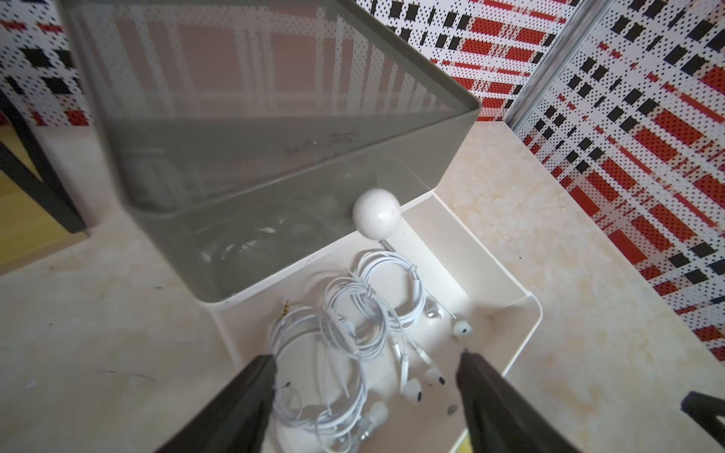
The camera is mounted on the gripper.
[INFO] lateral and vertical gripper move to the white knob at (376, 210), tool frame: right 0.005 m, up 0.032 m
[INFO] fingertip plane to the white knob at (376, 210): 0.065 m
